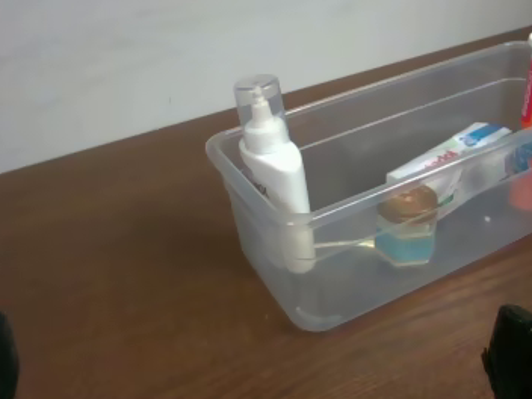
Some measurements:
The side of the gripper that the container at <364, 130> is on is the right.
The container at <364, 130> lies ahead of the gripper tips, along the gripper axis, by thirty-one centimetres.
The along-axis distance from the fingertips to the white bottle at <266, 147> works out to twenty-two centimetres.
